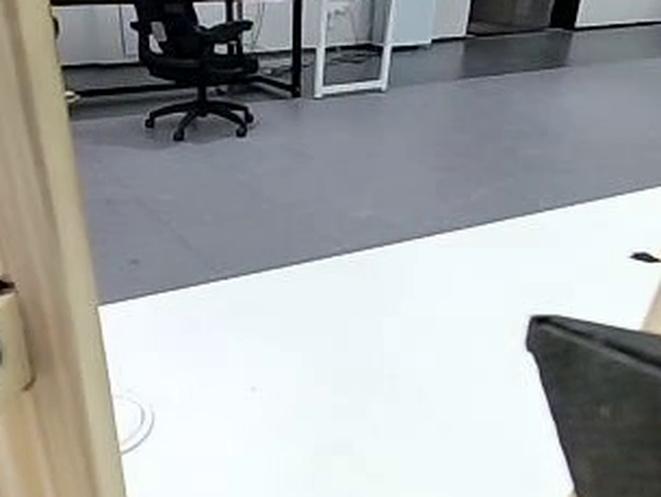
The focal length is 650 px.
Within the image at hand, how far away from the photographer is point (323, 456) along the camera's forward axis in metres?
0.332

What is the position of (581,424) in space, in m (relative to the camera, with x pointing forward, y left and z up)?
(0.088, -0.032, -0.023)

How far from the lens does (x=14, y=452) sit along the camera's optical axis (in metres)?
0.165

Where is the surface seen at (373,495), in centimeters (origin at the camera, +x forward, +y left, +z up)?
(31.1, -2.1, -11.9)

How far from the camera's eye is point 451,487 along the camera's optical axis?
1.056 ft

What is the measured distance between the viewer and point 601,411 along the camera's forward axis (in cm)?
8.3

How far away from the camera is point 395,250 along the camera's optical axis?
1.912 ft

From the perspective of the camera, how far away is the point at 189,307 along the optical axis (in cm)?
46.1

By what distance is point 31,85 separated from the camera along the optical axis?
0.130m

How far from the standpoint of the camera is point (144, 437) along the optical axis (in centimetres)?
32.9

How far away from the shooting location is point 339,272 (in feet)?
1.759

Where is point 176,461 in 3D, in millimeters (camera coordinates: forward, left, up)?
(315, 77, -108)

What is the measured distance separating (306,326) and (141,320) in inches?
4.51
